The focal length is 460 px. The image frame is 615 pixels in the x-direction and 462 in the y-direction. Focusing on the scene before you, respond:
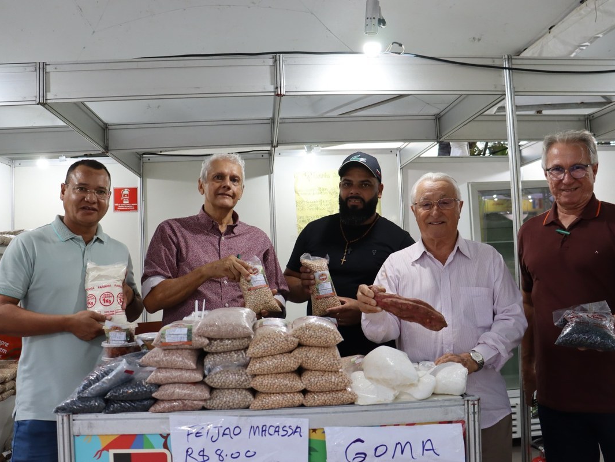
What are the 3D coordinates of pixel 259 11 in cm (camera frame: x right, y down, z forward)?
(-31, -143, 298)

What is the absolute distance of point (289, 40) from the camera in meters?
3.29

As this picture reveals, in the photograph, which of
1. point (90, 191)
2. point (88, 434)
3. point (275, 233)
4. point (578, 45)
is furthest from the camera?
point (275, 233)

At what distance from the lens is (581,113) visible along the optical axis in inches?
140

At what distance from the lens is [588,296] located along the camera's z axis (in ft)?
6.15

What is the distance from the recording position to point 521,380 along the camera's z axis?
2169 millimetres

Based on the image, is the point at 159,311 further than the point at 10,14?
Yes

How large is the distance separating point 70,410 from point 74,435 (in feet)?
0.23

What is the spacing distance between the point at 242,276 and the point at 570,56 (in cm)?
217

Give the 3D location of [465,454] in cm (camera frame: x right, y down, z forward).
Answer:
(44, 63, 129)

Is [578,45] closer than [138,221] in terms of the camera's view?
Yes

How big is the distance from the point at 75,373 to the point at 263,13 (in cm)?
239

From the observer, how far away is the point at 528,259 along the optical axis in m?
2.08

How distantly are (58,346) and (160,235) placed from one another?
66 centimetres

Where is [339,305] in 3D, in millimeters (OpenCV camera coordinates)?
(149, 349, 2143)

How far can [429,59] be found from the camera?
6.95 feet

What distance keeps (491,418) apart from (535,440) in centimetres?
269

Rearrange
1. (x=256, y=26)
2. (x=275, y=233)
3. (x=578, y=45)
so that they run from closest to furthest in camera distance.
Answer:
(x=578, y=45), (x=256, y=26), (x=275, y=233)

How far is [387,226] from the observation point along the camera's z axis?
2.56m

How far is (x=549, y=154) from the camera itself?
2.01m

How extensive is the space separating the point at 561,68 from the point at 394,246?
3.92ft

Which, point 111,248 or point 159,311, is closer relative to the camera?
point 111,248

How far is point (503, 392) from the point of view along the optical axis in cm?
180
